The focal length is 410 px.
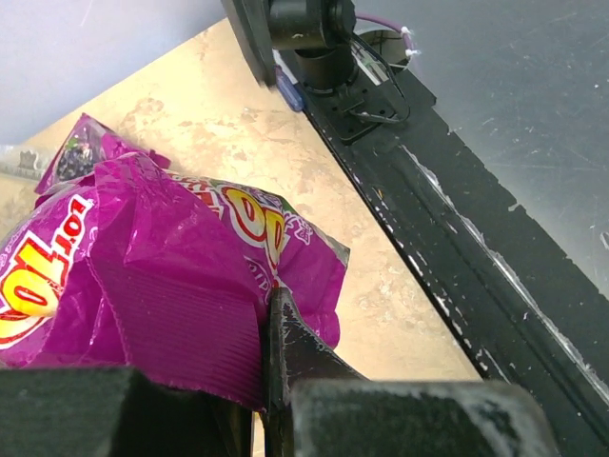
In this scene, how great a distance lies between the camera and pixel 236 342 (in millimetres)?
85

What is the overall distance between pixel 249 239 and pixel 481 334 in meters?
0.294

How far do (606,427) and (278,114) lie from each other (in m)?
0.439

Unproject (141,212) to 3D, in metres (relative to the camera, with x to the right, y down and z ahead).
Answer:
(-0.035, -0.003, 0.086)

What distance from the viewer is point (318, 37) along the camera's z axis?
0.397 meters

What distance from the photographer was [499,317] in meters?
0.346

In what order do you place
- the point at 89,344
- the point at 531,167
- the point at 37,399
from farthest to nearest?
the point at 531,167 → the point at 89,344 → the point at 37,399

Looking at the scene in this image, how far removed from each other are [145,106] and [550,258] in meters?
0.554

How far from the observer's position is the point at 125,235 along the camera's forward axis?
0.082 metres

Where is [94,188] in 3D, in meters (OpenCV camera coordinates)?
(-0.048, -0.009, 0.090)

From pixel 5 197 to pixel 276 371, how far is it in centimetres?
69.6

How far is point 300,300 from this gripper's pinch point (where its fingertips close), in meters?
0.013

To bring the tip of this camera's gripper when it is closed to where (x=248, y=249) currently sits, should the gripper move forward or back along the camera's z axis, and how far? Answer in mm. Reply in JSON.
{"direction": "back", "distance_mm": 36}

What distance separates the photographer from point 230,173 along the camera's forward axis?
0.498 m

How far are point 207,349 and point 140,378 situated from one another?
46mm

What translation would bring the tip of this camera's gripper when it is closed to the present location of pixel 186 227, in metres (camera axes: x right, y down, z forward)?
(-0.012, -0.027, -0.058)

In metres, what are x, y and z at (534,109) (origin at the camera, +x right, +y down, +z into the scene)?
(0.229, -0.119, 0.418)

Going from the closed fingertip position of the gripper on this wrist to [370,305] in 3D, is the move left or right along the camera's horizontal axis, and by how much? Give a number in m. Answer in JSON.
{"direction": "right", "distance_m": 0.076}

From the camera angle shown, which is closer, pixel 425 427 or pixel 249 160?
pixel 425 427

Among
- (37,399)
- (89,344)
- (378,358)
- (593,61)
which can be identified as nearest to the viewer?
(37,399)

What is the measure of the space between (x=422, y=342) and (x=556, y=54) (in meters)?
0.334

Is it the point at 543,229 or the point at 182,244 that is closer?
the point at 182,244

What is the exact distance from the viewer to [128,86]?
63.7 cm

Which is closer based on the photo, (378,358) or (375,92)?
(378,358)

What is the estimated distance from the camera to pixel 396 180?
429mm

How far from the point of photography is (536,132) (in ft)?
1.334

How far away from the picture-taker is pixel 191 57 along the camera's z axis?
625 millimetres
